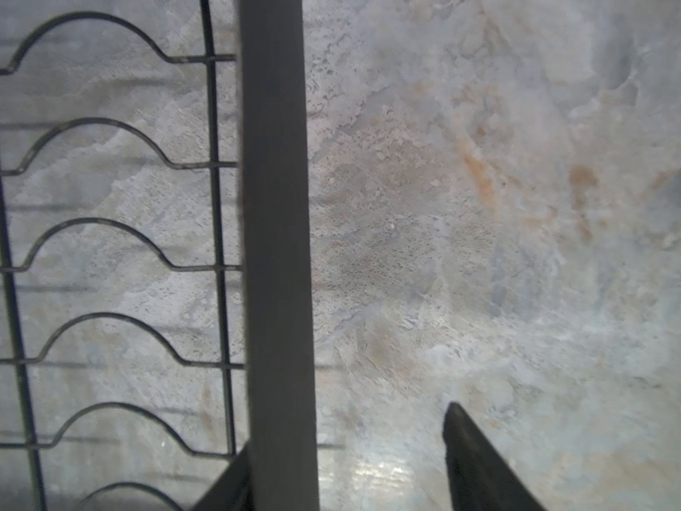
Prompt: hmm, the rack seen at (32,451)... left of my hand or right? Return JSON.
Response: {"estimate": "left"}

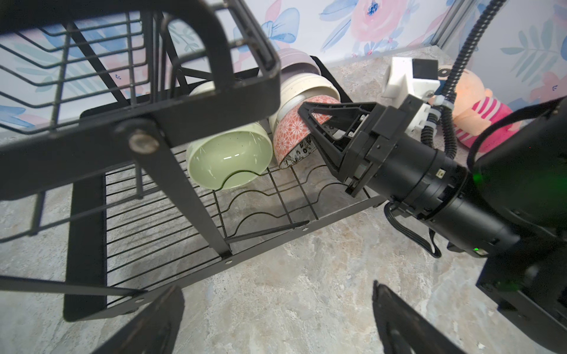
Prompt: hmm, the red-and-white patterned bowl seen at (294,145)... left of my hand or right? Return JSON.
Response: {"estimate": "right"}

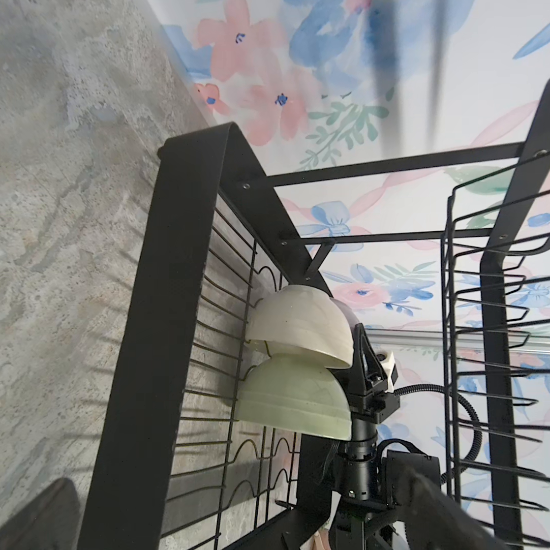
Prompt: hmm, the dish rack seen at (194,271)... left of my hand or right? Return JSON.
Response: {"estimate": "left"}

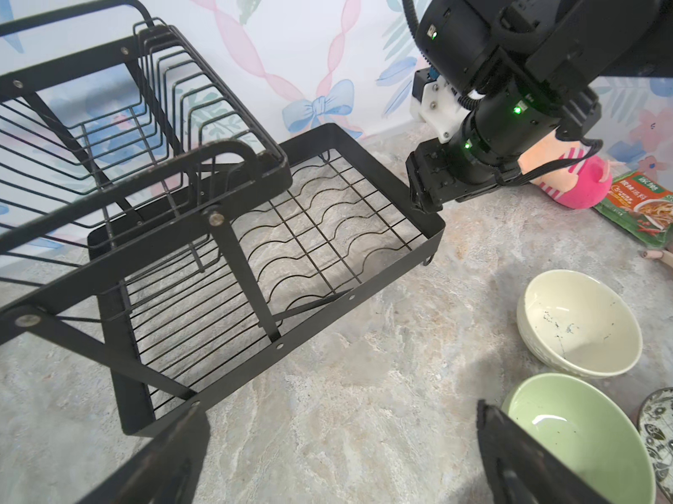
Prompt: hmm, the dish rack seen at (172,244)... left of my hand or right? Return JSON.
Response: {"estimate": "left"}

